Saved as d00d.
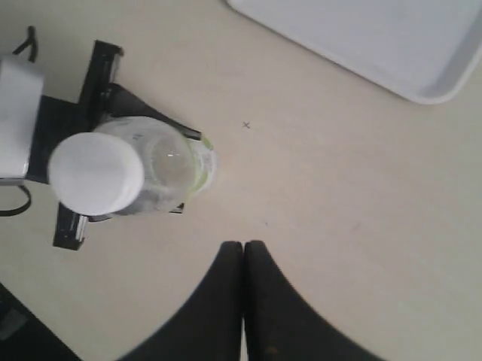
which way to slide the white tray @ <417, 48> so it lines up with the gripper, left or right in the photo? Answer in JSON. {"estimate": "left"}
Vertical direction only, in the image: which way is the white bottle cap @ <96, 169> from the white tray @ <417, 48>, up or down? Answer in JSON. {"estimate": "down"}
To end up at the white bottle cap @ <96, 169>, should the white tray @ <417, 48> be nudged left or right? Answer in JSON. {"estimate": "left"}
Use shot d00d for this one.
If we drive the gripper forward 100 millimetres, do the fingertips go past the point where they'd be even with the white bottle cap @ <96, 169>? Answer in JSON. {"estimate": true}
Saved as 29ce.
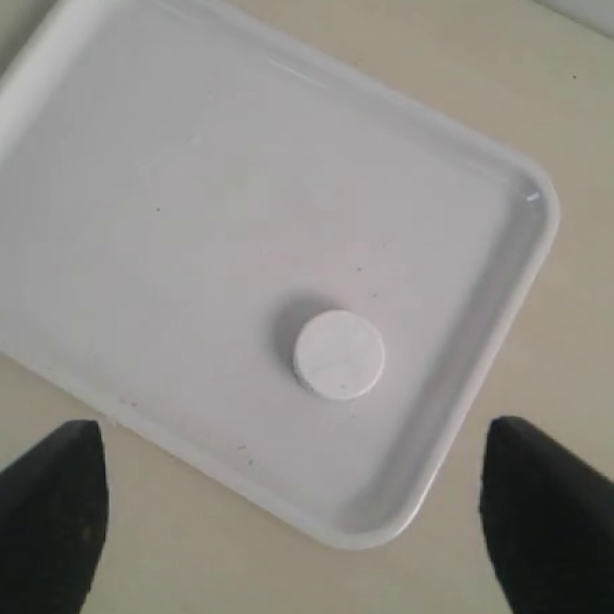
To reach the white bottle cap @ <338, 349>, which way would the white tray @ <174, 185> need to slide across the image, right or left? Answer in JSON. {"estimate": "right"}
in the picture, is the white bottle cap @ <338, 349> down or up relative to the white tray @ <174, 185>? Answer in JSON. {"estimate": "down"}
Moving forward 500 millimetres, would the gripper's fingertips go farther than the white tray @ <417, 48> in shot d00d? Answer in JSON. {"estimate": true}
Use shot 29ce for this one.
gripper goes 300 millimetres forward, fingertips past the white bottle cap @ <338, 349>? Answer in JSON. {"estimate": true}
